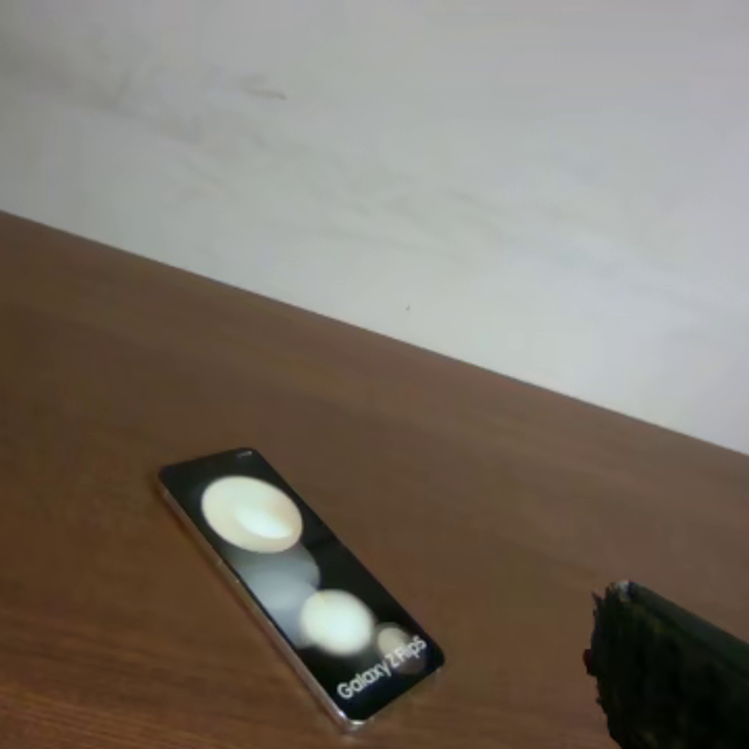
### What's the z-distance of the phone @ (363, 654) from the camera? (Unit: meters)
0.308m.

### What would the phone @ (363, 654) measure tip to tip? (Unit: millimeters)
161mm.

